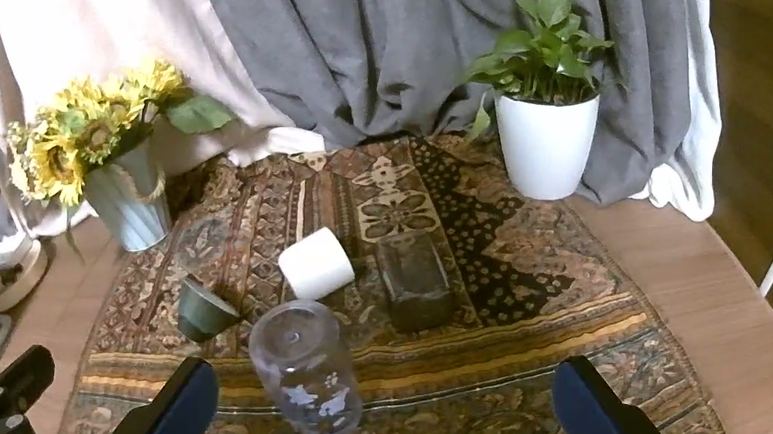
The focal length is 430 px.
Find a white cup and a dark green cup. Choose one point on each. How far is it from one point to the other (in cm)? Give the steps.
White cup: at (316, 272), depth ≈ 44.5 cm
Dark green cup: at (204, 310), depth ≈ 41.5 cm
Gap across the image ≈ 12.2 cm
Depth gap = 44.5 − 41.5 = 3.0 cm
Straight-line distance = √(gap across the image² + depth gap²) = √(12.2² + 3.0²) = 12.6 cm
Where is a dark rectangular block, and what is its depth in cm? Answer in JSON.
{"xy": [415, 281], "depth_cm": 40.8}
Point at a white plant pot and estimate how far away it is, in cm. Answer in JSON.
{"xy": [545, 148], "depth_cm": 50.2}
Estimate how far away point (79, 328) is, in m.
0.482
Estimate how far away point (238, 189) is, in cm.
70.0
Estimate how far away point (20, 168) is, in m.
0.414
